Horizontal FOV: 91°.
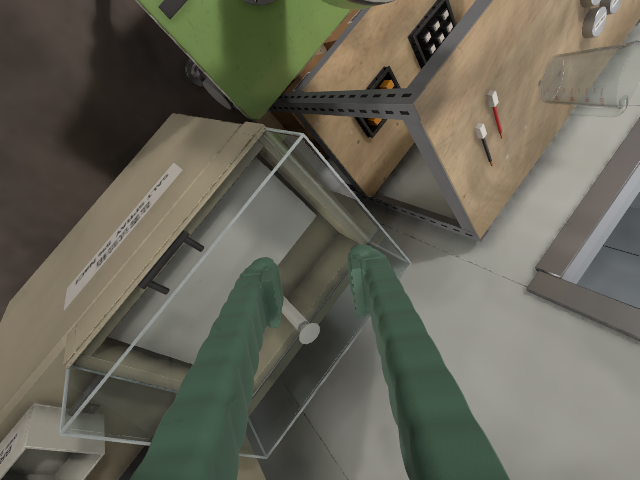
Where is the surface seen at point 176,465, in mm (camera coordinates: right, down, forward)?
(-34, 54, 76)

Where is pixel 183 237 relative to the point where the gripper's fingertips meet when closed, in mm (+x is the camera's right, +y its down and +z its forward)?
(-166, -32, 162)

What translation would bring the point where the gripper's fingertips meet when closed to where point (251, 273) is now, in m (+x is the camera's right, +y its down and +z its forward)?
(-0.043, -0.006, -0.016)

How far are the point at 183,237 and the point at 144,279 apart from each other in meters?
0.069

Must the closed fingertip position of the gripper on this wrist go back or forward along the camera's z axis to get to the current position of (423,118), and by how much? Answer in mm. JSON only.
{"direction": "forward", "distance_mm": 326}

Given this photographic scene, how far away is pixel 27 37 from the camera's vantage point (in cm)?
90.9

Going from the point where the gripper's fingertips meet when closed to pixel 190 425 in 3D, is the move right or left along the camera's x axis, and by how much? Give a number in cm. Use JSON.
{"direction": "left", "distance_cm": 3.2}

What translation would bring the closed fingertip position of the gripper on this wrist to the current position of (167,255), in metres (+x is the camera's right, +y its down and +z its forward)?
(-0.185, -0.010, 0.159)

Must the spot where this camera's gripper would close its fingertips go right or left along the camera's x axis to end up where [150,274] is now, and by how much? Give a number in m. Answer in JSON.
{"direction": "left", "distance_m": 0.204}

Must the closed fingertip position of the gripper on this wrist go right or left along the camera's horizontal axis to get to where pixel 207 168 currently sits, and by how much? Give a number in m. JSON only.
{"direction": "left", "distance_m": 0.196}

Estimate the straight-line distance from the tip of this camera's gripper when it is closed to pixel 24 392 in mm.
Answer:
622

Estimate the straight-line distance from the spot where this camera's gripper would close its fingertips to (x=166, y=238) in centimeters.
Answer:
36.0

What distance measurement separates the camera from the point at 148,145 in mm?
1047

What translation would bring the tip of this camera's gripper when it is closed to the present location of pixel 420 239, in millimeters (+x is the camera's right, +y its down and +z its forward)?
(309, -31, 732)

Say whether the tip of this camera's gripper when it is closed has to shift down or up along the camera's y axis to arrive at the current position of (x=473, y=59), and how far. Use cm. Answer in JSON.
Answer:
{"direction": "up", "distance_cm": 35.7}

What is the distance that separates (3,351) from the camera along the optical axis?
2.409ft

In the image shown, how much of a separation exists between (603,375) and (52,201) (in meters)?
1.542

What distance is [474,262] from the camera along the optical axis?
0.826m

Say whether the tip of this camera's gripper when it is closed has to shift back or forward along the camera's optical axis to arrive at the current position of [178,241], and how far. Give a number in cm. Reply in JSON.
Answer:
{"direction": "forward", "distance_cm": 16.1}
